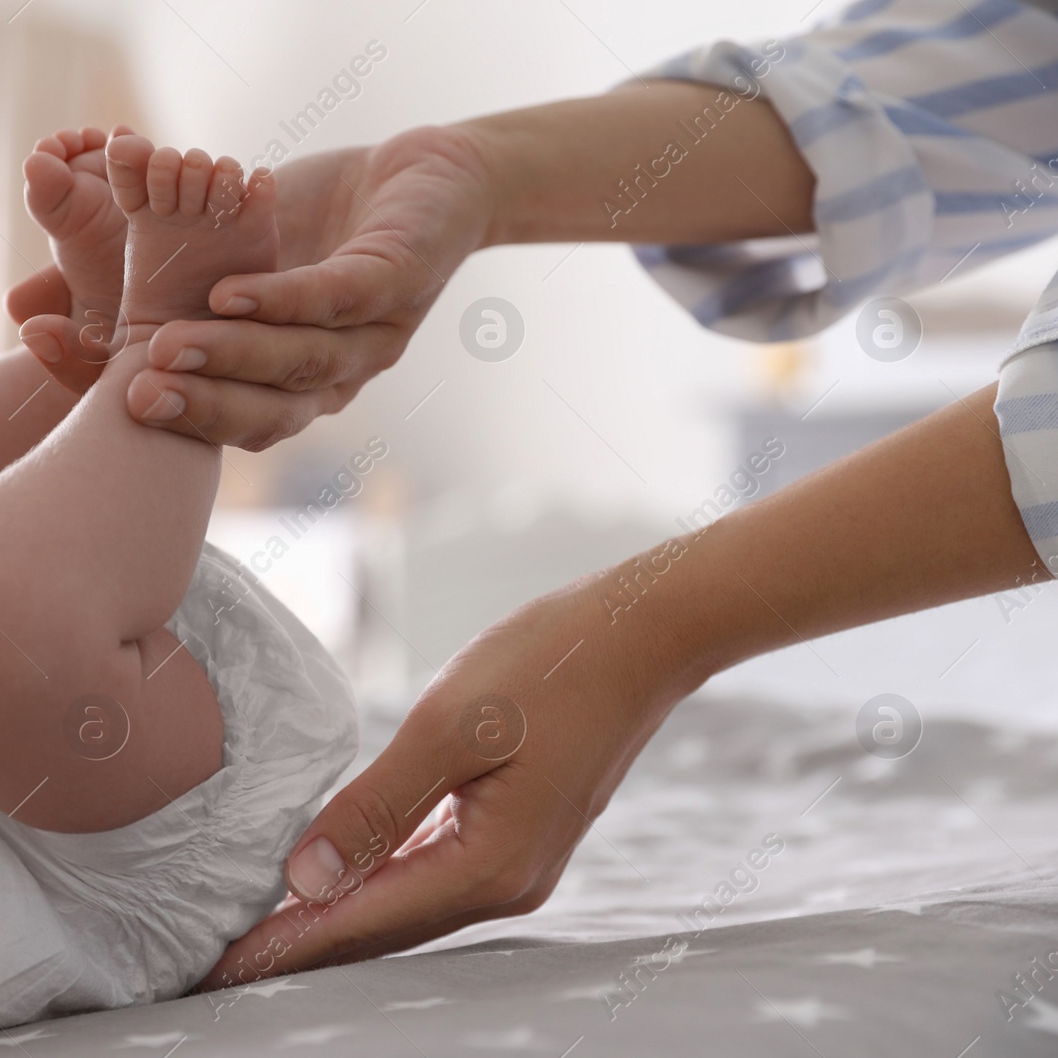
Range to the white disposable diaper seen at (146, 864)? (in cm)
That's 42.6cm.
Range to the rolled-up sleeve cuff seen at (844, 197)? (in cm)
That's 61.4cm.
Range to point (883, 487)? (in cm)
That's 42.7cm.
Range to point (543, 132)? (in cm)
That's 59.8cm.
